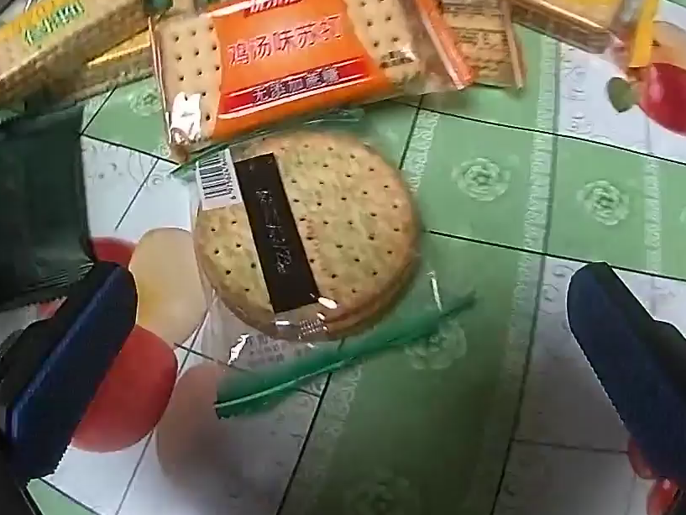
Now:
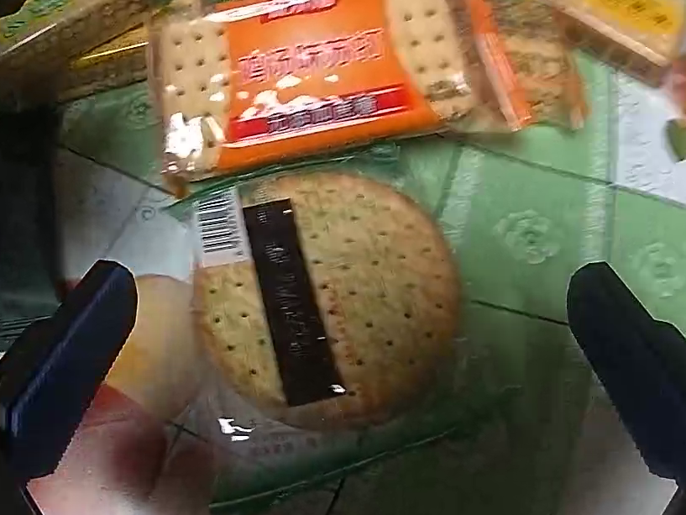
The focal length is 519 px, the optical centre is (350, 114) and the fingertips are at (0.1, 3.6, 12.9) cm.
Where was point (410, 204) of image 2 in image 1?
[372, 152]
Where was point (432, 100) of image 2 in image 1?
[385, 68]
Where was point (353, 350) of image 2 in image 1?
[327, 266]
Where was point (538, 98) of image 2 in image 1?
[482, 64]
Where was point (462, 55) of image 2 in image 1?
[409, 30]
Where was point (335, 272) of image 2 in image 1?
[311, 207]
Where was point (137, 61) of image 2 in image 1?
[143, 60]
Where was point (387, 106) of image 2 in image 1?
[348, 75]
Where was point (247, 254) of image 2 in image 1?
[239, 198]
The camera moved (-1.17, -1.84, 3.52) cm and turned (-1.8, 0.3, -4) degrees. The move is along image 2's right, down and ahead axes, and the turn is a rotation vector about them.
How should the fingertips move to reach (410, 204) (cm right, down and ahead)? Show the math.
Match in image 1: (372, 152)
Lens distortion: small
With the camera's turn undone = (372, 152) rotated by (1.8, -0.3, 4) degrees = (367, 137)
Parallax in y = 137 − 204 = -67 px
Pixels from centre = 137 − 114 = 23 px
Depth = (focal length × move down − pixels from centre × move ahead) / parallax = (519 × (-1.84) − 23 × 3.52) / (-67) = (-954.96 − 80.96) / (-67) = -1035.92 / (-67) = 15.5 cm
Right of the camera = (x − centre x) × depth / focal length = (410 − 350) × 15.5 / 519 = 1.8 cm
Down from the camera = (y − centre y) × depth / focal length = (204 − 114) × 15.5 / 519 = 2.7 cm
From the fingertips = (right, down, depth) − fingertips = (1.8, 2.7, 15.5) − (0.1, 3.6, 12.9) = (1.7, -0.9, 2.6) cm
Between the fingers? no
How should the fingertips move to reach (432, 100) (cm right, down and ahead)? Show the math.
Match in image 1: (385, 68)
Lens distortion: small
With the camera's turn undone = (385, 68) rotated by (1.8, -0.3, 4) degrees = (386, 54)
Parallax in x = 386 − 432 = -46 px
Pixels from centre = 386 − 350 = 36 px
Depth = (focal length × move right − pixels from centre × move ahead) / parallax = (519 × (-1.17) − 36 × 3.52) / (-46) = (-607.23 − 126.72) / (-46) = -733.95 / (-46) = 16.0 cm
Right of the camera = (x − centre x) × depth / focal length = (432 − 350) × 16.0 / 519 = 2.5 cm
Down from the camera = (y − centre y) × depth / focal length = (100 − 114) × 16.0 / 519 = -0.4 cm
From the fingertips = (right, down, depth) − fingertips = (2.5, -0.4, 16.0) − (0.1, 3.6, 12.9) = (2.4, -4.0, 3.1) cm
Between the fingers? no
